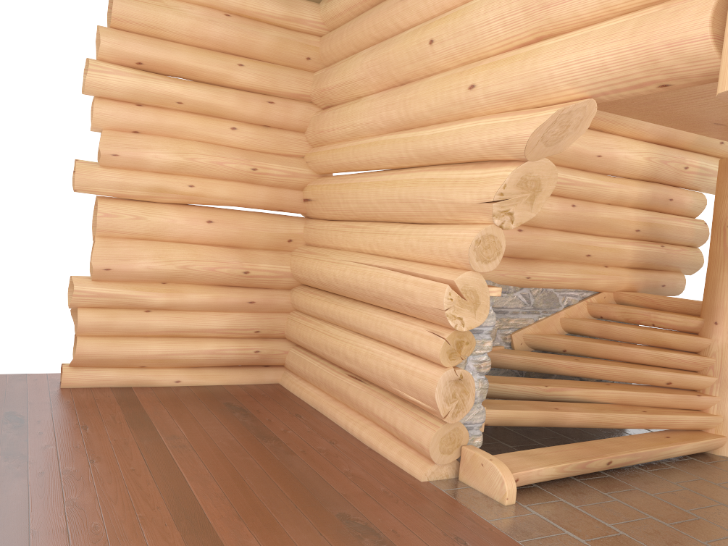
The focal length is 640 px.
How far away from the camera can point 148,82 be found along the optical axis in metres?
6.44

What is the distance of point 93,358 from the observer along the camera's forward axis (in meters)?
6.55

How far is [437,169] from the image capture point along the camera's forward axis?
205 inches

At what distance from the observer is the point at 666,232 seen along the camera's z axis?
760 centimetres

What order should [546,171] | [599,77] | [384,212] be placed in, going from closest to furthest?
[599,77] < [546,171] < [384,212]

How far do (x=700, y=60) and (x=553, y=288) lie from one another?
4.10m

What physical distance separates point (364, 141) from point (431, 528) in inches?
142

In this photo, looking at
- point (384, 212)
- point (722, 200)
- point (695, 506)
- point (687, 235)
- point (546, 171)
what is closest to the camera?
point (546, 171)

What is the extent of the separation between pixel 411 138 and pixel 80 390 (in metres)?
4.13

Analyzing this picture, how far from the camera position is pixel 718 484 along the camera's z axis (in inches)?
214

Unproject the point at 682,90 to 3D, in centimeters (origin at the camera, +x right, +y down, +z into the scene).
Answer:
(225, -129, 455)

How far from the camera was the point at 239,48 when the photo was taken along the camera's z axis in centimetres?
691

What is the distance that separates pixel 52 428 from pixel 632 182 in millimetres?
6415

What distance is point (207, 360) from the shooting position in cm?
711

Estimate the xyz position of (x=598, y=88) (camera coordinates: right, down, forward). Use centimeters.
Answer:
(136, -107, 373)

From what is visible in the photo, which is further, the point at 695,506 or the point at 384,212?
the point at 384,212

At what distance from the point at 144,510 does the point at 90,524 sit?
336 mm

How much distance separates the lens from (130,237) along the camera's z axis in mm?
6700

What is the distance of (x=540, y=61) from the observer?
402 centimetres

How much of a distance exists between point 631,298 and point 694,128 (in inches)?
86.2

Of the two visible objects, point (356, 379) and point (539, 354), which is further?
point (539, 354)

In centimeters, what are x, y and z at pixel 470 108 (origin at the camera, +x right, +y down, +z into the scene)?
(78, -121, 473)

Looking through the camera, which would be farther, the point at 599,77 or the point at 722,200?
the point at 722,200
